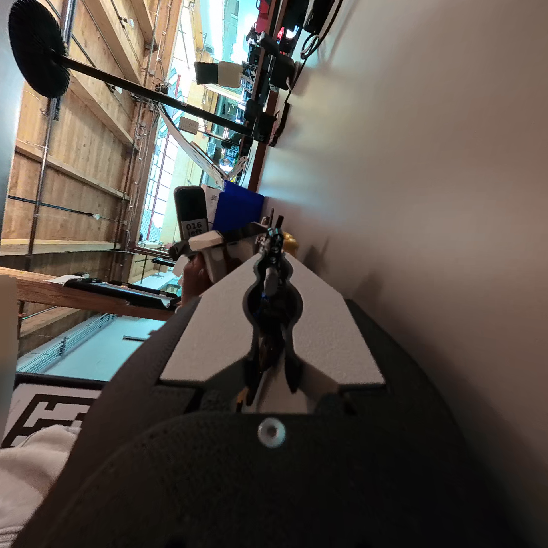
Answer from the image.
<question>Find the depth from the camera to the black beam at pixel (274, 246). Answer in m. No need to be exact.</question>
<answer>I'd estimate 0.14 m.</answer>
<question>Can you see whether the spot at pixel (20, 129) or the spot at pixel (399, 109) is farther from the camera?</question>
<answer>The spot at pixel (20, 129) is the more distant one.</answer>
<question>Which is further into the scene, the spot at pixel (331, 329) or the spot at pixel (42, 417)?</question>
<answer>The spot at pixel (42, 417) is the more distant one.</answer>
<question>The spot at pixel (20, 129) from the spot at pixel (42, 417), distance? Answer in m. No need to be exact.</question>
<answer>The distance is about 3.98 m.</answer>
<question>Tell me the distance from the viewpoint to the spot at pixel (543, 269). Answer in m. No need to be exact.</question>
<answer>Around 0.06 m.</answer>
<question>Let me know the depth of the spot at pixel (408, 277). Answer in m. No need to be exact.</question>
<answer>Roughly 0.10 m from the viewpoint.</answer>
